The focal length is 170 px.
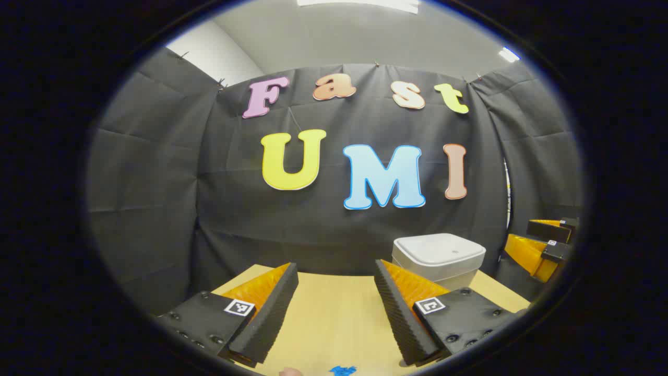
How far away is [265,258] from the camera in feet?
2.524

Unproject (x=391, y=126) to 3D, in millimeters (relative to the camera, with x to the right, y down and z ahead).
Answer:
(292, -377, 735)

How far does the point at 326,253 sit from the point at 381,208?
350 millimetres

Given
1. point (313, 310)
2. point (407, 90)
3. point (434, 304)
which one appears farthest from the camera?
point (407, 90)

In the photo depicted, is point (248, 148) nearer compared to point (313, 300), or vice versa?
point (313, 300)

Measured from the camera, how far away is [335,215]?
0.747m

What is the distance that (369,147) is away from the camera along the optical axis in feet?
2.397

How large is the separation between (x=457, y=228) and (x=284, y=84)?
1.342 metres

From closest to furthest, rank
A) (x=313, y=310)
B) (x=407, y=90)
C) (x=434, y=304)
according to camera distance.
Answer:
(x=434, y=304), (x=313, y=310), (x=407, y=90)

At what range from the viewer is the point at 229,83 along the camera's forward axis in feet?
2.882

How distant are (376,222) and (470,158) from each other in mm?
675

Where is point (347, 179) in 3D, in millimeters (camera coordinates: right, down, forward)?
(69, -69, 749)

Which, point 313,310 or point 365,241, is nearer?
point 313,310

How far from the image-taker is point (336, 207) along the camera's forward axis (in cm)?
74.8

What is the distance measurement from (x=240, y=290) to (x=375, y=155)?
0.745 meters

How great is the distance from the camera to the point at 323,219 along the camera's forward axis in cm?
74.7

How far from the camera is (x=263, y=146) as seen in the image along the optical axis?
0.786 metres

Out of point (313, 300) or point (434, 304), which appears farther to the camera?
point (313, 300)

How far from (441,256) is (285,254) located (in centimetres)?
68.9

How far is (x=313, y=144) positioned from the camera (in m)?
0.756

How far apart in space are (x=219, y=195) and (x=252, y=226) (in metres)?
0.288

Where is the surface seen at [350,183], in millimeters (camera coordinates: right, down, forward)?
(81, -50, 746)

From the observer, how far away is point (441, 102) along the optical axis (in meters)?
0.662
